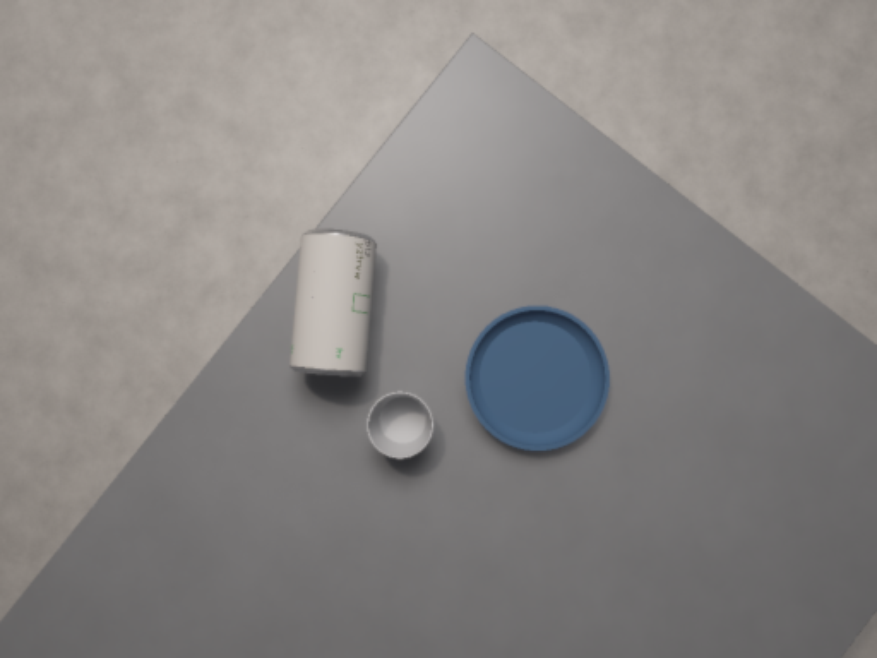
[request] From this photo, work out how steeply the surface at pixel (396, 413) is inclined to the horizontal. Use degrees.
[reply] 0
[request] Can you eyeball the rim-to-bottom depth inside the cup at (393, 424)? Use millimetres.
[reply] 42
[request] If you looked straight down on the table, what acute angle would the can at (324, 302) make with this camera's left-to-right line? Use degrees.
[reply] 85
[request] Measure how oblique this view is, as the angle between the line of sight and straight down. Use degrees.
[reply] 2
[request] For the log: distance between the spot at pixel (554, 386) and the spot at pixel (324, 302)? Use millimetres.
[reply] 223
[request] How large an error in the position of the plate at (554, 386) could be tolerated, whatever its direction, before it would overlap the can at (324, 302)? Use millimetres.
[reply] 89
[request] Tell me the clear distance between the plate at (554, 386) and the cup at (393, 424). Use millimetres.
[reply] 37
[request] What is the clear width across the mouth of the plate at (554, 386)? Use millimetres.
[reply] 122
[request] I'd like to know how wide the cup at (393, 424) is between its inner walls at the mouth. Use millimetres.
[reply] 54
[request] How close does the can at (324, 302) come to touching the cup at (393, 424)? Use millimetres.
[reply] 27
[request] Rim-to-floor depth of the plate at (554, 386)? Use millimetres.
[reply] 13
